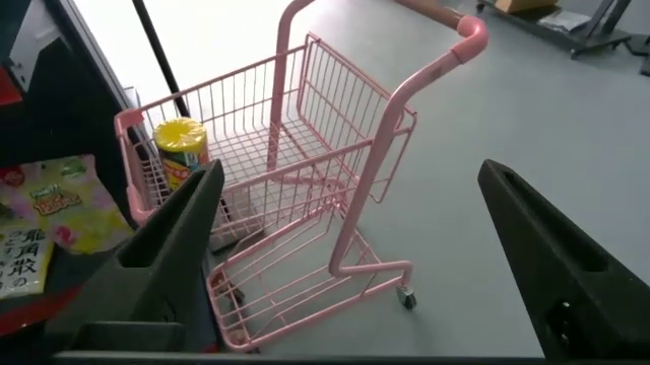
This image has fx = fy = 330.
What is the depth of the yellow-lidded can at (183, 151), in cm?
44.9
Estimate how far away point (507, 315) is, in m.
1.119
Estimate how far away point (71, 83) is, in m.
0.671
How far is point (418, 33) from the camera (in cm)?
272.0
